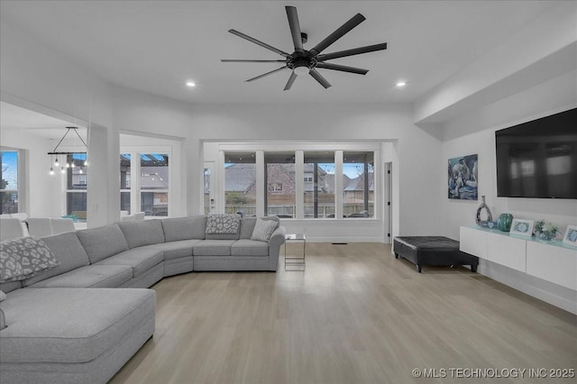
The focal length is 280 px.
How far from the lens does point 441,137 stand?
223 inches

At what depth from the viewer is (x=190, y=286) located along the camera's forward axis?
13.1 ft

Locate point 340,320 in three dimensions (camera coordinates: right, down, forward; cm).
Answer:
(54, 133, 293)

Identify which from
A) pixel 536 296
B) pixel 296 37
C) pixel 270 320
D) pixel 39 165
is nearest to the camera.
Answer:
pixel 296 37

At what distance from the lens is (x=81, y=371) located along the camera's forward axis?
1794 millimetres

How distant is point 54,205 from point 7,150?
1671 millimetres

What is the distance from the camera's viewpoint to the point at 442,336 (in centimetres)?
261

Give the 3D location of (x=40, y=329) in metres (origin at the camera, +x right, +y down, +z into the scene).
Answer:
(-1.59, 0.88, 1.81)

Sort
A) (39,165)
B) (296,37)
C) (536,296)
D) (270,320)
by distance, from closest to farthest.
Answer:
1. (296,37)
2. (270,320)
3. (536,296)
4. (39,165)

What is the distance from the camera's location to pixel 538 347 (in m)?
2.41

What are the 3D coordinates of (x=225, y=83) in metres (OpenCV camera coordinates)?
(-1.02, -1.77, 4.62)

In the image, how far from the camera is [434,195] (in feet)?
18.6

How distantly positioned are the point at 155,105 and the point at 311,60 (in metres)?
3.64

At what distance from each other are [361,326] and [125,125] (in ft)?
15.9

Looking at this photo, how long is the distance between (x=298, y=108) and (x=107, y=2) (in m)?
3.65

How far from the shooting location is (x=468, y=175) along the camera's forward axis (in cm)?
481

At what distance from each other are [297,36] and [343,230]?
567cm

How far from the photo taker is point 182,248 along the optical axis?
4590 millimetres

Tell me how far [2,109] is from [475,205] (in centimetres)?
839

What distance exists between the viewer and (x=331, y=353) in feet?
7.65

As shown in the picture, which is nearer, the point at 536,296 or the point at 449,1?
the point at 449,1

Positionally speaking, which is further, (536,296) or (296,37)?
(536,296)

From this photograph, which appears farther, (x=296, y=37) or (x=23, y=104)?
(x=23, y=104)
